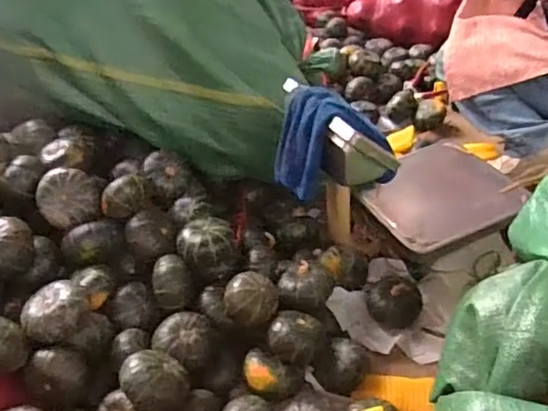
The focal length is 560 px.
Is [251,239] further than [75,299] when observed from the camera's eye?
Yes

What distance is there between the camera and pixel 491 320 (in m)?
0.713

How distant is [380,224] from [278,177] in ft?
0.887

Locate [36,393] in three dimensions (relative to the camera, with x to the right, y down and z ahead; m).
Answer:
(-0.352, 0.279, 0.832)

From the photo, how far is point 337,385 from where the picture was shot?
2.998ft

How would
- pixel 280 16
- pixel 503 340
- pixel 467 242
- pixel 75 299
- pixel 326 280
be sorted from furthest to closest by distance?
1. pixel 280 16
2. pixel 467 242
3. pixel 326 280
4. pixel 75 299
5. pixel 503 340

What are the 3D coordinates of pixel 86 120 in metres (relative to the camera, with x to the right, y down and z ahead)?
(-0.408, -0.183, 1.259)

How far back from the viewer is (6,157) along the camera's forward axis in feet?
3.433

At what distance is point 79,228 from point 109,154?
0.329 meters

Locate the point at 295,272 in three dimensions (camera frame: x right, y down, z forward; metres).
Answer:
(0.041, 0.126, 1.041)

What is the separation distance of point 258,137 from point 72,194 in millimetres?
371

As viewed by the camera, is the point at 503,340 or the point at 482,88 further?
the point at 482,88

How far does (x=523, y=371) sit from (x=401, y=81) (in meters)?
1.308

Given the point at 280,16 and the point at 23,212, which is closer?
the point at 23,212

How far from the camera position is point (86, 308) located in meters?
0.897

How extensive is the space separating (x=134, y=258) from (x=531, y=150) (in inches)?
37.82

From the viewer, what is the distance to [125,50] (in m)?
1.132

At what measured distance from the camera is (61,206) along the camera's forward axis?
3.292ft

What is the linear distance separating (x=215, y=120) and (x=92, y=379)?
54.7 centimetres

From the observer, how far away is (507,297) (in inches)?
28.12

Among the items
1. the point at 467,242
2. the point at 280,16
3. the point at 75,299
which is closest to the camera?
the point at 75,299

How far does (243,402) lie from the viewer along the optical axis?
903 mm

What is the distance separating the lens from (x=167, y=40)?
1.130 metres
